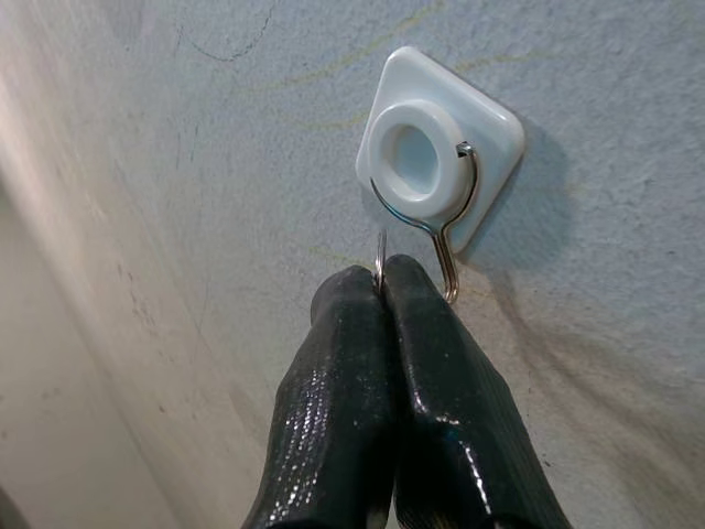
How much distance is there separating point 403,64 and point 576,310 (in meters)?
0.070

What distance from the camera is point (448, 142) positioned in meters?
0.098

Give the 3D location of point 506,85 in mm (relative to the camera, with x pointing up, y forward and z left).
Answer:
(37, 93, -32)

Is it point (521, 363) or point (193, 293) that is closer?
point (521, 363)

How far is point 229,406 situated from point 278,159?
0.835 ft

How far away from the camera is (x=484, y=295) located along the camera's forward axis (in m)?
0.119

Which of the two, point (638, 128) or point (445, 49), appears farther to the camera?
point (445, 49)

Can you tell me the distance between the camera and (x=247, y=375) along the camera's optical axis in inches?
11.57

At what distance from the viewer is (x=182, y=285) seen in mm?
326

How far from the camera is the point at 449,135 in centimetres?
9.8

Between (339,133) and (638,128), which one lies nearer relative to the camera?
(638,128)

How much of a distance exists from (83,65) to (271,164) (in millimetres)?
223

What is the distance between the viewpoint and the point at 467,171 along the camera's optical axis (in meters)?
0.100

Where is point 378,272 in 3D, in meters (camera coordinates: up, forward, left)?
(-0.003, 0.113, -0.007)

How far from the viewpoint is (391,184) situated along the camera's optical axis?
11.6 cm

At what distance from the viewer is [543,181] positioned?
9.5cm

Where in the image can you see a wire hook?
[446,278]

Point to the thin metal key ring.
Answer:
(379,255)

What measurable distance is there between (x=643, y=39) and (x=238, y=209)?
0.171 meters
